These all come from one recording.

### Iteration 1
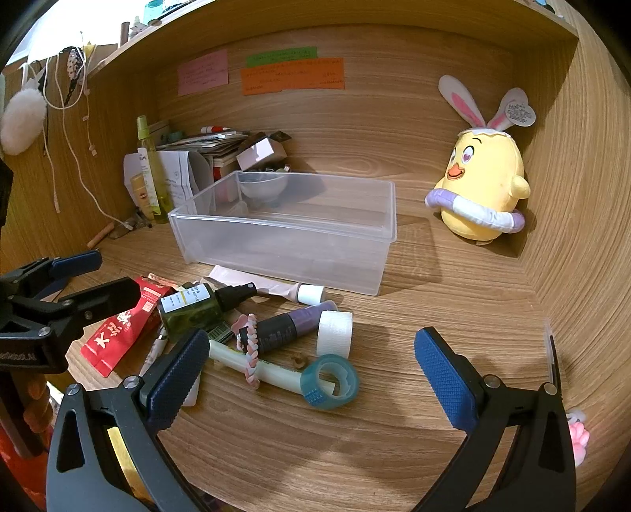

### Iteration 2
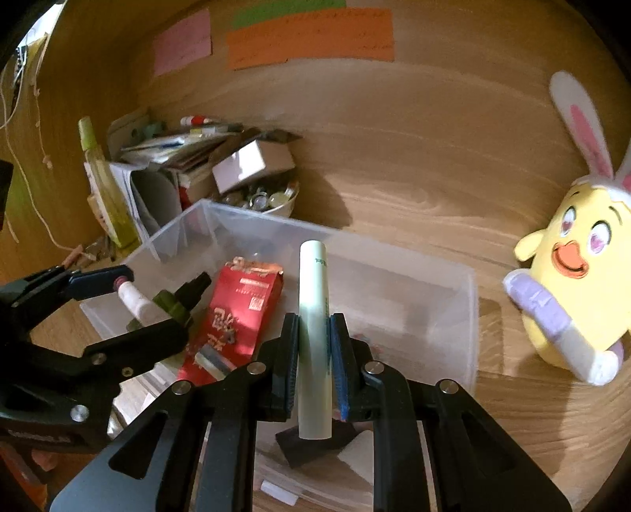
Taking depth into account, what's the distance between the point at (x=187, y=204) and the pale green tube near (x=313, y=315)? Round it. The distance is about 24 cm.
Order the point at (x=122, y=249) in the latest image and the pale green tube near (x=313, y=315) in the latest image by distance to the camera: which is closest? The pale green tube near (x=313, y=315) in the latest image is nearer the lens.
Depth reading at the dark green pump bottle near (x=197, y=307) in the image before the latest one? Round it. About 18 cm from the camera.
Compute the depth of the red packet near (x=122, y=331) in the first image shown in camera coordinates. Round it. About 18 cm.
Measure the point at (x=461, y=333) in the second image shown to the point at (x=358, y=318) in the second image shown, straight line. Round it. Close to 10 cm.
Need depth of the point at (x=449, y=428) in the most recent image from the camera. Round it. 5 cm from the camera.
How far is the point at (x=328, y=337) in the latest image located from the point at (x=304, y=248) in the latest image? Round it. That's roughly 5 cm.
